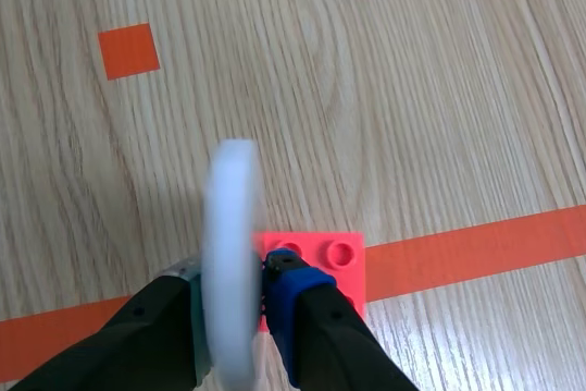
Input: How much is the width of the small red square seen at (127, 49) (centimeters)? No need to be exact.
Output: 2
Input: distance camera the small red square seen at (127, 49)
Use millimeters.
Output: 164
